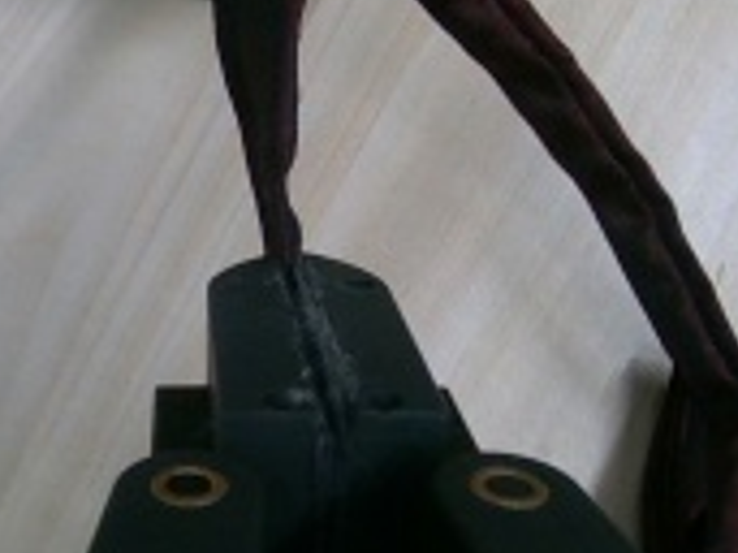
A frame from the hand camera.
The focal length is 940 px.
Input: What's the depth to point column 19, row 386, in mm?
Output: Depth: 196 mm.
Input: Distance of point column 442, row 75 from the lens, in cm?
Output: 22.6 cm or so.
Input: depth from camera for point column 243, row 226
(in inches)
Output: Close to 8.3 in.
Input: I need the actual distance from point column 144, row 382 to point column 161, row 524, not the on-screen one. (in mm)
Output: 137 mm or so.
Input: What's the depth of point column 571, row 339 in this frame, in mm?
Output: About 222 mm.
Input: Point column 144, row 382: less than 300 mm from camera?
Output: yes
